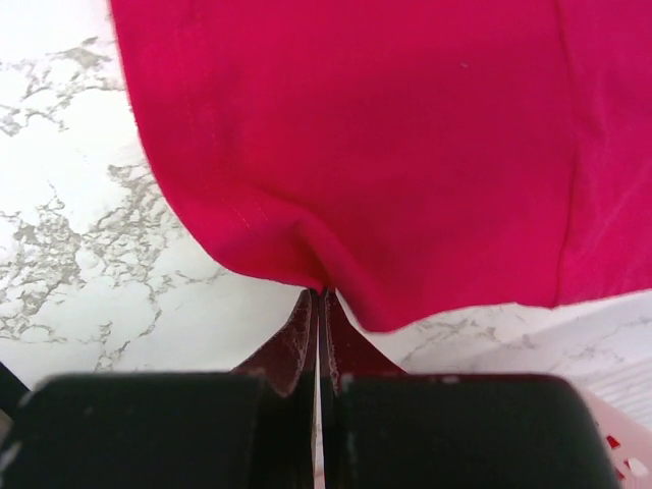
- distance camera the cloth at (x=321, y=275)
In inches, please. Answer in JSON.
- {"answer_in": 6.4}
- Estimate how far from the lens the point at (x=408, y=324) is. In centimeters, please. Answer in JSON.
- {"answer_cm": 18.6}
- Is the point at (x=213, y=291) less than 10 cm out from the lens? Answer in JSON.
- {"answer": false}
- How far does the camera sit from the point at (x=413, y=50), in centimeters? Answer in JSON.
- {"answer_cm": 12.7}
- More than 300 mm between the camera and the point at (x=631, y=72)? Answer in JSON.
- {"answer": false}
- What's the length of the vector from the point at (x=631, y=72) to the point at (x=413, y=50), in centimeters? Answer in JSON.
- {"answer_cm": 8.5}
